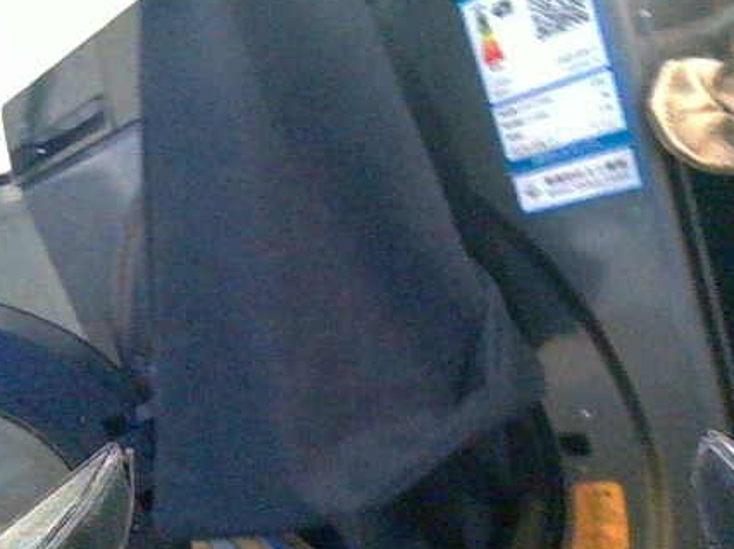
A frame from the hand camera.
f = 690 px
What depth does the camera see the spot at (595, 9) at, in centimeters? about 29.8 cm
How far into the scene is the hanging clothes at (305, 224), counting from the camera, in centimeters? about 29.5 cm
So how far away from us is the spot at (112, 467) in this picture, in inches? about 3.5 in
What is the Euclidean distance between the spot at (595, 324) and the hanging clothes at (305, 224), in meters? about 0.169 m
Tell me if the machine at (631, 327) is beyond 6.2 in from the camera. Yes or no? yes
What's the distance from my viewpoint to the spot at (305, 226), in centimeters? about 29.5 cm
